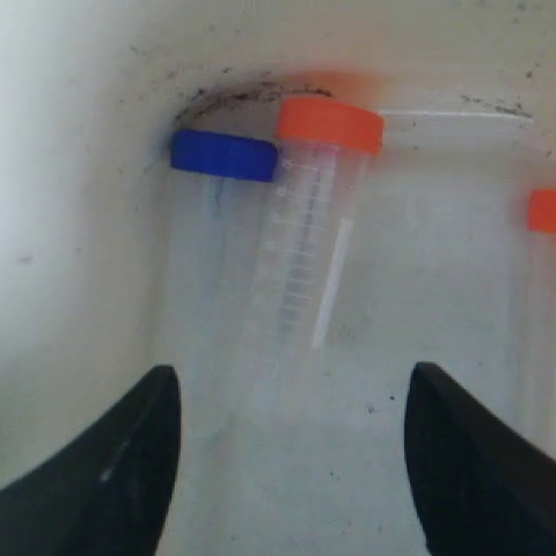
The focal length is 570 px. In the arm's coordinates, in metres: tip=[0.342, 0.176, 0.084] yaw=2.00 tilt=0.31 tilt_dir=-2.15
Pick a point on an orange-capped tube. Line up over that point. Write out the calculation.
Orange-capped tube: at (309, 232)
Going straight down, the gripper lands at: (329, 318)
Gap right in the picture ≈ -0.008 m
Gap up in the picture ≈ 0.031 m
Picture right, in the arm's axes = (cos(yaw), sin(yaw)) = (cos(2.00), sin(2.00)) = (-0.416, 0.909)
Picture up, in the arm's axes = (-sin(yaw), cos(yaw)) = (-0.909, -0.416)
Move = gap right × picture right + gap up × picture up = -0.008 × (-0.416, 0.909) + 0.031 × (-0.909, -0.416) = (-0.025, -0.020) m
Target = tip + move = (0.342, 0.176) + (-0.025, -0.020) = (0.317, 0.156) m
Distance to move = √((-0.025)² + (-0.020)²) = 0.032 m
Lined up to begin with (within 0.02 m)? 0.032 ≥ 0.02, so no
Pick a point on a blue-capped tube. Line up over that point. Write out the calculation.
Blue-capped tube: at (222, 154)
Going straight down, the gripper lands at: (329, 318)
Gap right in the picture ≈ -0.034 m
Gap up in the picture ≈ 0.056 m
Picture right, in the arm's axes = (cos(yaw), sin(yaw)) = (cos(2.00), sin(2.00)) = (-0.416, 0.909)
Picture up, in the arm's axes = (-sin(yaw), cos(yaw)) = (-0.909, -0.416)
Move = gap right × picture right + gap up × picture up = -0.034 × (-0.416, 0.909) + 0.056 × (-0.909, -0.416) = (-0.037, -0.054) m
Target = tip + move = (0.342, 0.176) + (-0.037, -0.054) = (0.305, 0.122) m
Distance to move = √((-0.037)² + (-0.054)²) = 0.065 m
Lined up to begin with (within 0.02 m)? 0.065 ≥ 0.02, so no
